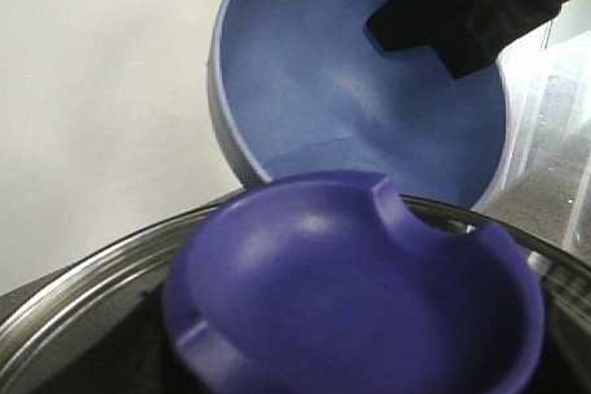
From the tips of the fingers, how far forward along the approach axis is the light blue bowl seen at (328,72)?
23.3cm.
